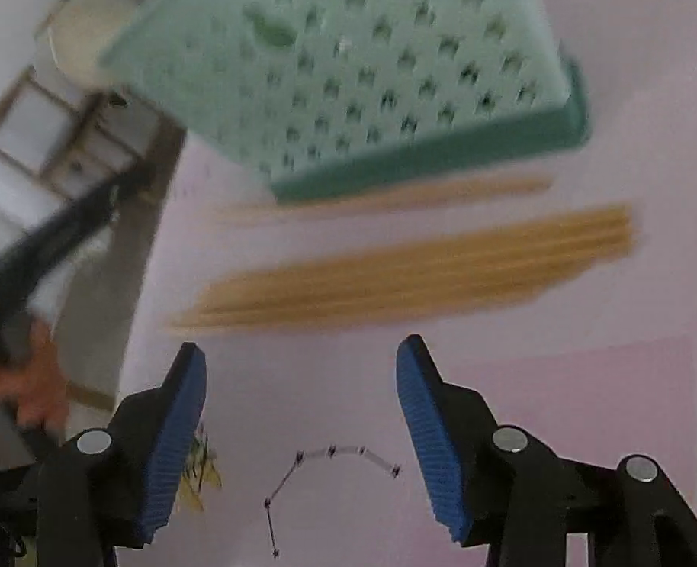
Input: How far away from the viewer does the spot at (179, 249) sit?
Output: 32.5 cm
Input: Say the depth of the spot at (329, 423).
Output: 19.0 cm
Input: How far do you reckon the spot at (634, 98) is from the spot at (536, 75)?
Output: 4.5 cm
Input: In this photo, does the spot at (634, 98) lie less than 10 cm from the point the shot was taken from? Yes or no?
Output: No
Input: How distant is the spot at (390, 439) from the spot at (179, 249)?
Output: 22.4 cm
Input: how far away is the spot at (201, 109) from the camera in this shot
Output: 20.9 cm
